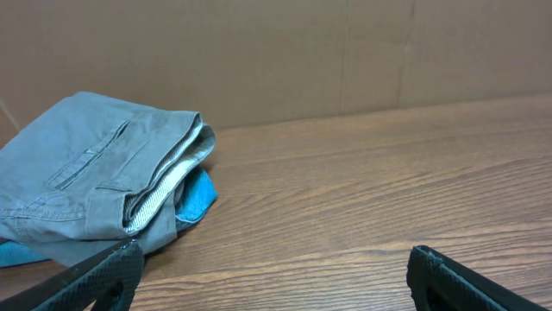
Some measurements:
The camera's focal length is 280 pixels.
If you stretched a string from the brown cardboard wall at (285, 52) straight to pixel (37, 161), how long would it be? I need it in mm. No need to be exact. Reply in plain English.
Roughly 432 mm in a straight line.
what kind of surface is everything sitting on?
it's a brown surface with a wood grain pattern.
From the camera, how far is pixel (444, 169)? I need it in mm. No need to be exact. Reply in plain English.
I'd say 430 mm.
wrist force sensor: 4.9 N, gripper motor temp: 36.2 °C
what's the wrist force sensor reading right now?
the wrist force sensor reads 4.9 N.
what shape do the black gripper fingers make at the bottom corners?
they're long and narrow, slanting inward toward the middle with blunt ends.
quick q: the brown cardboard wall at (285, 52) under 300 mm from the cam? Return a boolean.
false
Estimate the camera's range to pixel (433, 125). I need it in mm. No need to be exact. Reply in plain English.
Depth: 567 mm.
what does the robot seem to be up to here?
probably handling or folding clothes
